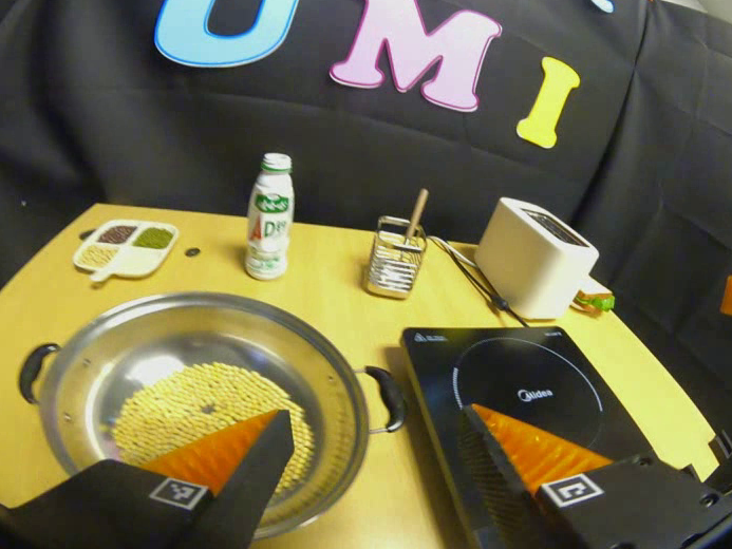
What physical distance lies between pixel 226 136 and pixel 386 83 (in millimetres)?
368

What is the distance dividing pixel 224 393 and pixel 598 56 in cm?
123.2

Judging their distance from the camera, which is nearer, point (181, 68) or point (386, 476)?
point (386, 476)

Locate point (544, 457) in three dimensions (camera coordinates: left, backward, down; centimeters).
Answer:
(-6.2, -9.0, 7.4)

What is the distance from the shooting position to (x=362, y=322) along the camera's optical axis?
469 millimetres

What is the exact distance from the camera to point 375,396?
0.356m

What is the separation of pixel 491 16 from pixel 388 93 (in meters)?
0.362

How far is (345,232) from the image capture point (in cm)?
71.2

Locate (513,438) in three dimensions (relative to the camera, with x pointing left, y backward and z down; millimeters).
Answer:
(-58, -109, 74)

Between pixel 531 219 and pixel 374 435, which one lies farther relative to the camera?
pixel 531 219

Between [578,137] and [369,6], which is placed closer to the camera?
[369,6]

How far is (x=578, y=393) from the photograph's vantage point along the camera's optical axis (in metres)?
0.313

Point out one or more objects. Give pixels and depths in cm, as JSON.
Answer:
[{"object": "wooden stick", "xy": [417, 212], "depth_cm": 56.0}, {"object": "white toaster", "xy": [537, 257], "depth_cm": 48.9}, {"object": "divided dish", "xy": [127, 245], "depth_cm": 45.3}, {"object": "white bottle", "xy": [268, 218], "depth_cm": 44.8}, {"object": "black induction cooktop", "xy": [539, 380], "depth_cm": 33.0}, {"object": "wide steel pot", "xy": [189, 351], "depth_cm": 32.5}]

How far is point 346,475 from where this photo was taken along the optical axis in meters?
0.216

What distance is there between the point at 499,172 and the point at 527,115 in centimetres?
19.9

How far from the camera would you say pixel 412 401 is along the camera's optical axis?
13.91 inches

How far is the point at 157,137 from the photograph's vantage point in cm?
56.4

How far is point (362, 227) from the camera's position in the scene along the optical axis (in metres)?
0.824
